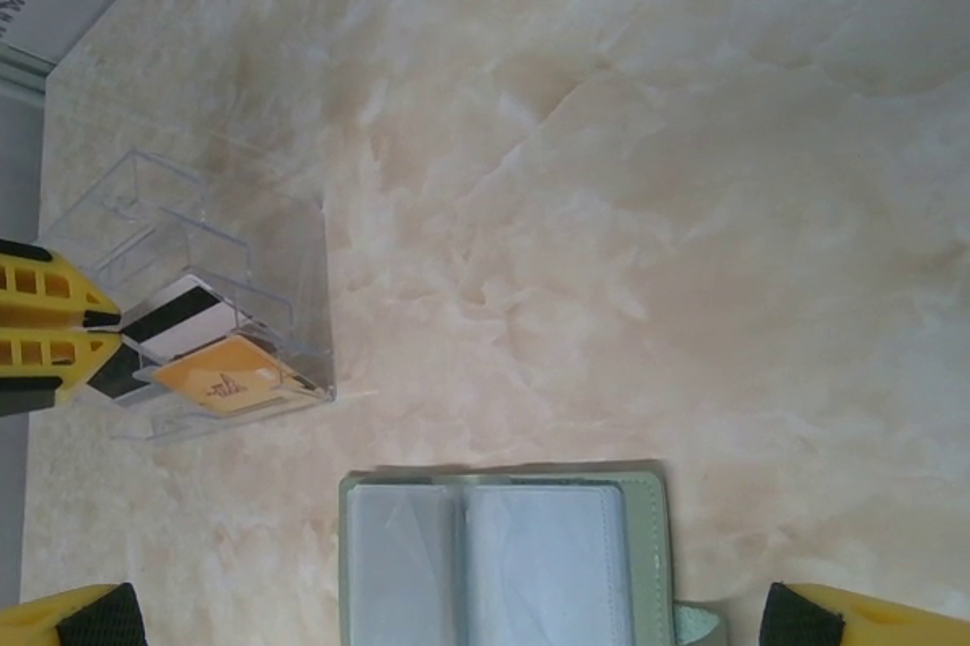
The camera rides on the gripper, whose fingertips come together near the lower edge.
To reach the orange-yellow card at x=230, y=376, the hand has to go left.
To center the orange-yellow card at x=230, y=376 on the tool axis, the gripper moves 10.9 centimetres left and 6.8 centimetres down.
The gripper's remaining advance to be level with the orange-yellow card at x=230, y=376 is 21.9 centimetres.
